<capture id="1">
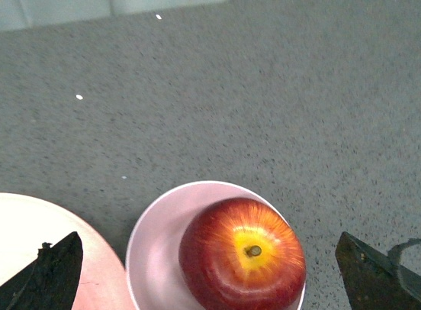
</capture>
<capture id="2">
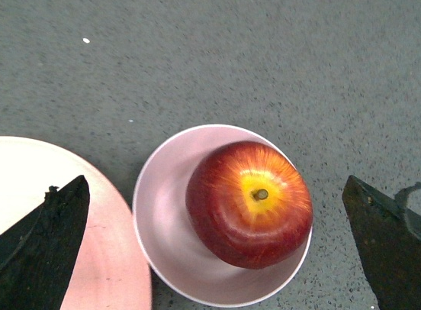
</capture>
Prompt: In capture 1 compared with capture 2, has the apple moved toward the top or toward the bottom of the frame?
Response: Toward the bottom.

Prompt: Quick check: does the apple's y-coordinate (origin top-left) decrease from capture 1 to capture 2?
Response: Yes.

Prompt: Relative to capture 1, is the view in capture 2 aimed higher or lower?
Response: Lower.

